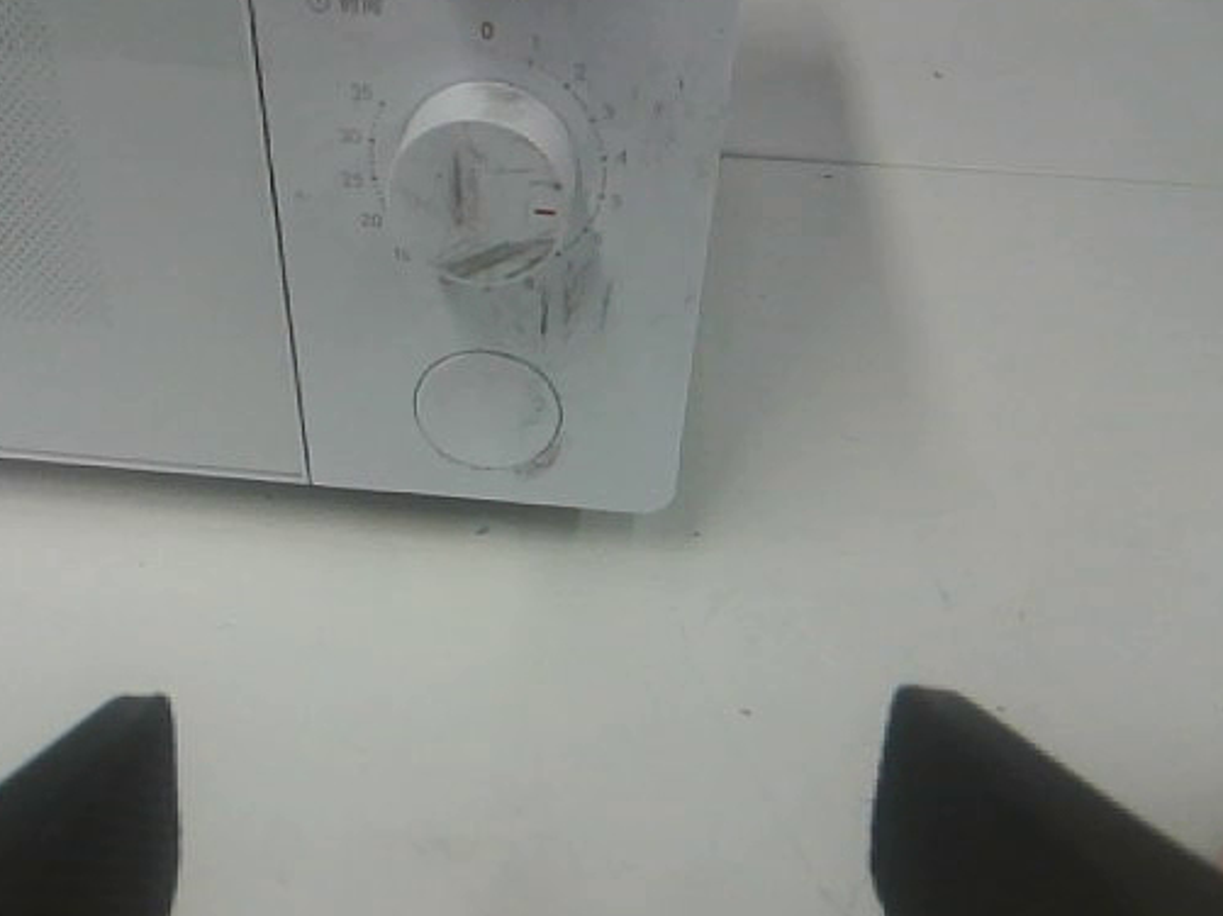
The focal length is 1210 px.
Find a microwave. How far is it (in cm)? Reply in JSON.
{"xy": [337, 205], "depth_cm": 26.3}
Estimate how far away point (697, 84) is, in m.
0.237
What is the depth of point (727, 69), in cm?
23.6
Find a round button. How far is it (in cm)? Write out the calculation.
Position in the image: (488, 410)
Endpoints: (415, 410), (561, 410)
Size in pixels = 561 - 415 = 146 px
Real size ≈ 3.5 cm
Depth = focal length · real size / size in pixels = 1210 · 3.5 / 146 = 29.0 cm
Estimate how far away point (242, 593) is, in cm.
30.7
